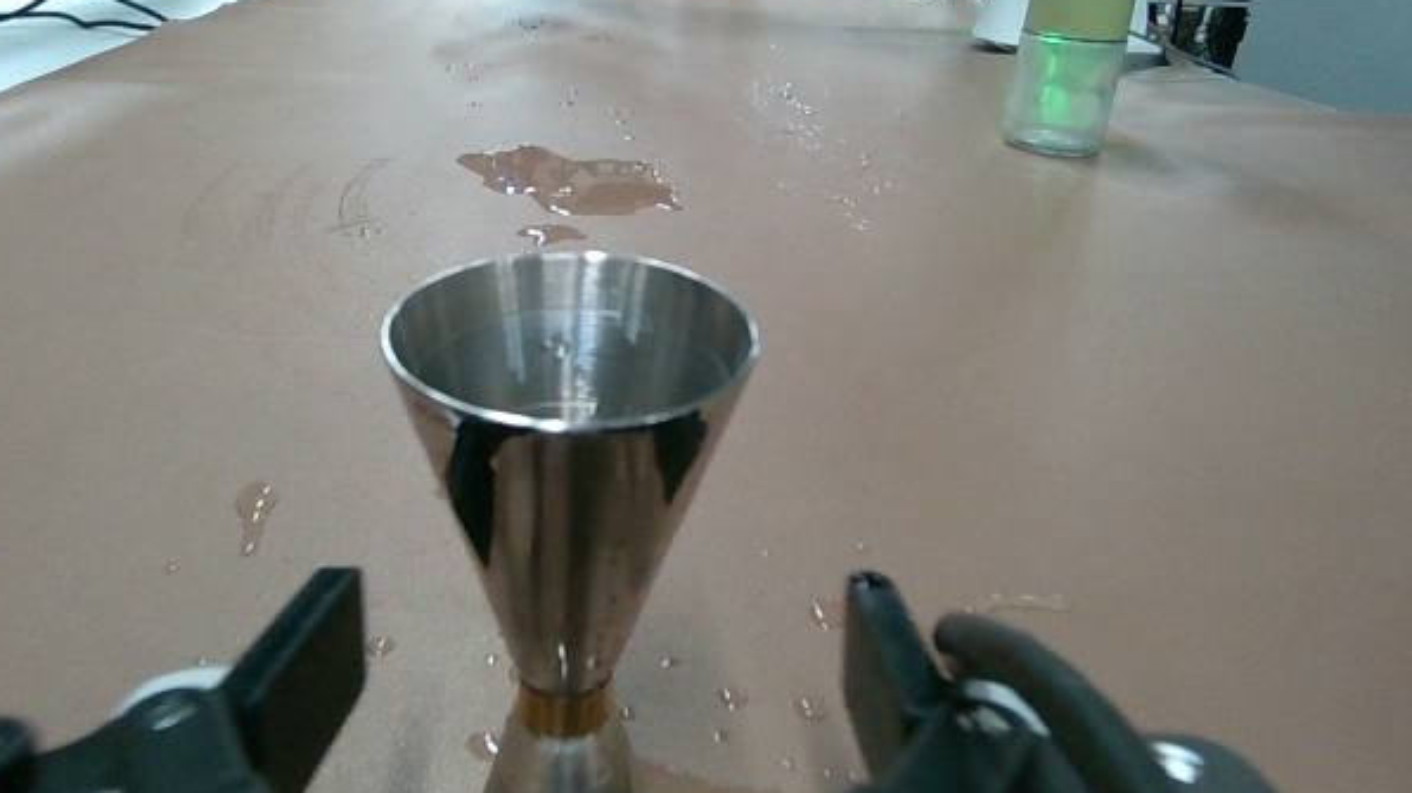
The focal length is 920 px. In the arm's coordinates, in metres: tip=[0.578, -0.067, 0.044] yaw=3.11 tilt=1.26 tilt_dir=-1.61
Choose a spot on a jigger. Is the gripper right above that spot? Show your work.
Jigger: pixel (572, 379)
Going straight down, the gripper lands at: (603, 628)
Error right in the picture ≈ -0.005 m
Error up in the picture ≈ -0.005 m (as if seen from straight overhead; perspective puts the point's pixel above the landing spot)
Picture right, in the arm's axes = (cos(yaw), sin(yaw)) = (cos(3.11), sin(3.11)) = (-1.000, 0.032)
Picture up, in the arm's axes = (-sin(yaw), cos(yaw)) = (-0.032, -1.000)
Move = error right × picture right + error up × picture up = -0.005 × (-1.000, 0.032) + (-0.005) × (-0.032, -1.000) = (0.005, 0.005) m
Target = tip + move = (0.578, -0.067) + (0.005, 0.005) = (0.583, -0.062) m
Length of the move = √(0.005² + 0.005²) = 0.007 m
Lined up (within 0.02 m)? 0.007 < 0.02, so yes
